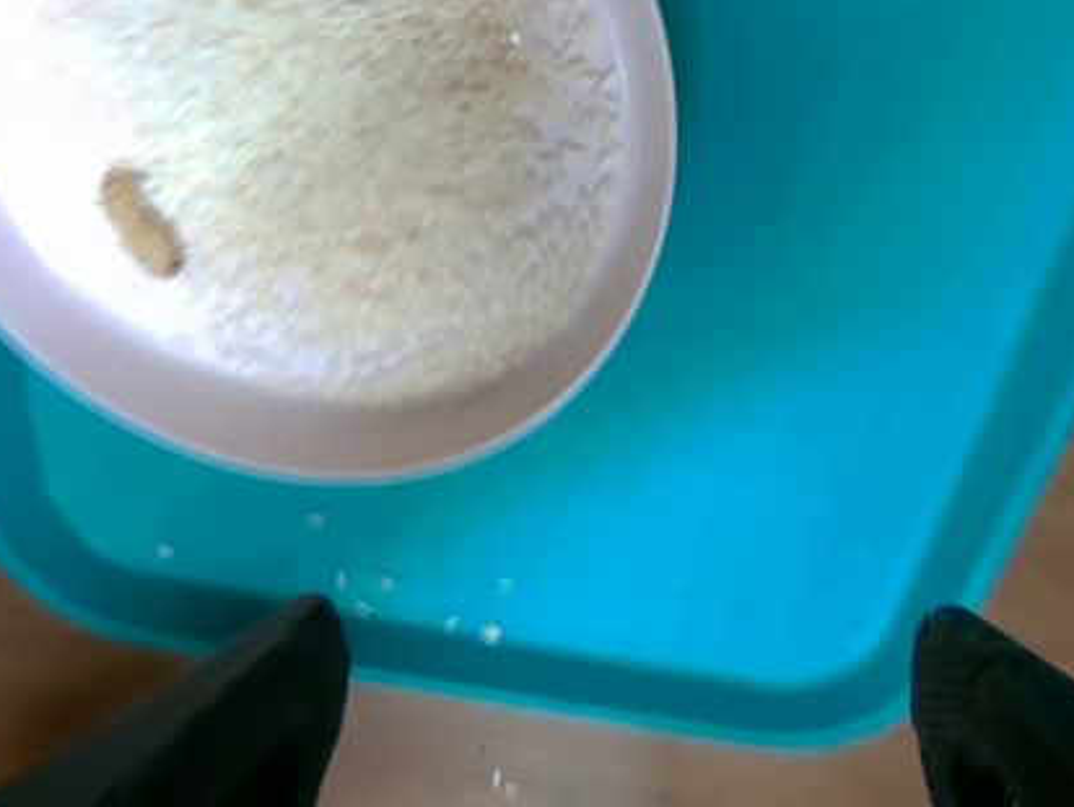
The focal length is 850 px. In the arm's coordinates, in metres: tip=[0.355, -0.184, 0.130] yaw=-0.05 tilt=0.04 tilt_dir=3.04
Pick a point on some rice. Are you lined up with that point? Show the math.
Rice: at (304, 42)
Going straight down, the gripper lands at: (652, 268)
Offset right in the image ≈ -0.080 m
Offset up in the image ≈ 0.049 m
Image right, in the arm's axes = (cos(yaw), sin(yaw)) = (cos(-0.05), sin(-0.05)) = (0.999, -0.050)
Image up, in the arm's axes = (-sin(yaw), cos(yaw)) = (0.050, 0.999)
Move = offset right · image right + offset up · image up = -0.080 · (0.999, -0.050) + 0.049 · (0.050, 0.999) = (-0.077, 0.053) m
New position = tip + move = (0.355, -0.184) + (-0.077, 0.053) = (0.278, -0.131) m
Distance to move = √((-0.077)² + 0.053²) = 0.093 m
Lined up (within 0.02 m)? 0.093 ≥ 0.02, so no
